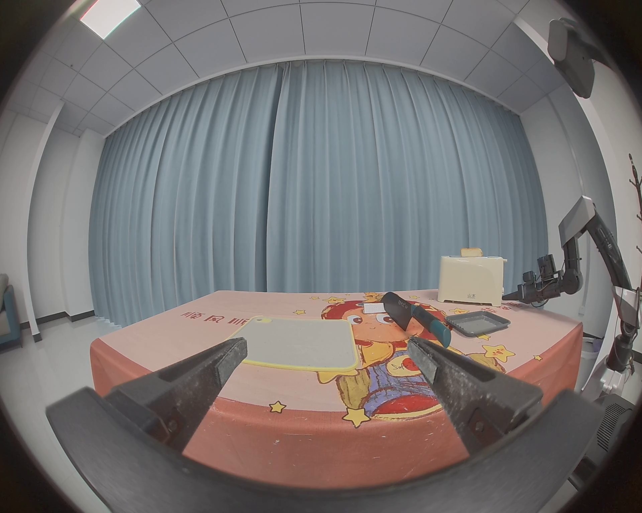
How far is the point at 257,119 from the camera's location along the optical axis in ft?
3.87

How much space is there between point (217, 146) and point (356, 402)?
67.74 inches

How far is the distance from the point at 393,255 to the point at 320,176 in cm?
75.7

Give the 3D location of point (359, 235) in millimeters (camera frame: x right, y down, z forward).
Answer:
(262, -135, 1160)

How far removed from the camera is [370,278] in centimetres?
116.3

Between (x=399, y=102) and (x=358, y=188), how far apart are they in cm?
96.0

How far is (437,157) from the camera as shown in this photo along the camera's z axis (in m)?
1.12

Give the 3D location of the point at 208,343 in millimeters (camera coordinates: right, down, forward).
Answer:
(-221, 174, 283)

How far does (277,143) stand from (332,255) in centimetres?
94.7

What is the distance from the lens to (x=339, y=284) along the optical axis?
1170mm

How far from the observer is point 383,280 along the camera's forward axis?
1153mm

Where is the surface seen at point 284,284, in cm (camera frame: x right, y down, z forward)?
(-24.8, 20.2, 118.3)

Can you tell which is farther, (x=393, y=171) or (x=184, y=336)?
(x=393, y=171)

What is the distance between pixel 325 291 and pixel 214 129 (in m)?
1.69

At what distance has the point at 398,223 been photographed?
116.6cm

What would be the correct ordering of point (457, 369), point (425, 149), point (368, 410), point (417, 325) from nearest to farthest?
point (457, 369) < point (368, 410) < point (417, 325) < point (425, 149)

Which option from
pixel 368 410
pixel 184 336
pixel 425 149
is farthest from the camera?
pixel 425 149

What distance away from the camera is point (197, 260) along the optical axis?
1166mm

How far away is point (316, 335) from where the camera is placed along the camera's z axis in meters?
0.34

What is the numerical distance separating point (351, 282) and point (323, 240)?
0.34 metres

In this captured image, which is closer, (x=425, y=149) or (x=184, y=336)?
(x=184, y=336)

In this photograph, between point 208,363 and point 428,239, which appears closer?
point 208,363

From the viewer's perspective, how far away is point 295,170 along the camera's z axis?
45.69 inches
